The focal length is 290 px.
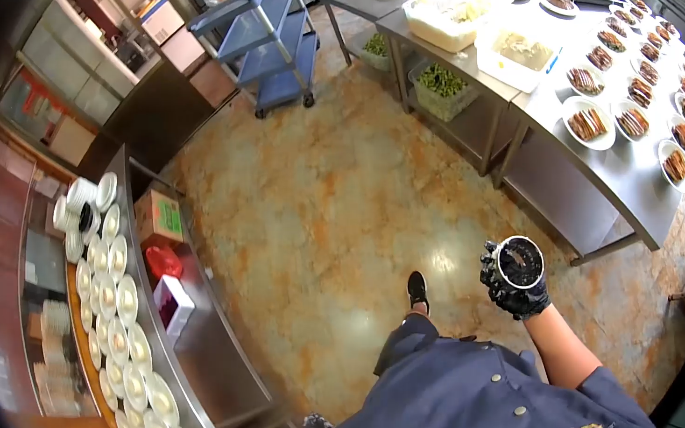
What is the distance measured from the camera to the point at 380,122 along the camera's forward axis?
6.293 ft

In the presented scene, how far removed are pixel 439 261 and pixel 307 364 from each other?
0.99 m

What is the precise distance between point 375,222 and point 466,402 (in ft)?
4.70

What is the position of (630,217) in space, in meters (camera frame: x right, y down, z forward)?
(0.948, 0.022, 0.591)

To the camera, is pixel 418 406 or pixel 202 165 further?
pixel 202 165

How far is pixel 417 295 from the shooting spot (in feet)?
4.71

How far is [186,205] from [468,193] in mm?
2251

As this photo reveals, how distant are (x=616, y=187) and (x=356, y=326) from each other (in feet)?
4.79

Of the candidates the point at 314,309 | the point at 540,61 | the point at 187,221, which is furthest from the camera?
the point at 187,221

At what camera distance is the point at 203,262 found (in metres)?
2.06

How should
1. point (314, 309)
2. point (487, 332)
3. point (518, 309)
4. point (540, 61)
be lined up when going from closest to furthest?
point (518, 309)
point (540, 61)
point (487, 332)
point (314, 309)

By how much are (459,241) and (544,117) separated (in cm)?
88.7

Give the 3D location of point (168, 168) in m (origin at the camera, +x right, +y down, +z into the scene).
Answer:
(-1.782, -0.425, 2.482)

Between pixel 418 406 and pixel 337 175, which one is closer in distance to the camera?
pixel 418 406

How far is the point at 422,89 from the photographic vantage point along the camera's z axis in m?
1.47

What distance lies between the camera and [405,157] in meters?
1.78

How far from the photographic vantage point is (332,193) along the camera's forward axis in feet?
6.04

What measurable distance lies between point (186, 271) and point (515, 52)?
7.440 feet

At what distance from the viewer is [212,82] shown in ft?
8.64

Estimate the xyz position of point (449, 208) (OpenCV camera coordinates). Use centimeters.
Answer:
(61.2, -3.2, 157.6)

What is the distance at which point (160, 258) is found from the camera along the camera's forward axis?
5.458ft

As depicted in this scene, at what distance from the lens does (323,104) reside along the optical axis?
6.984 feet
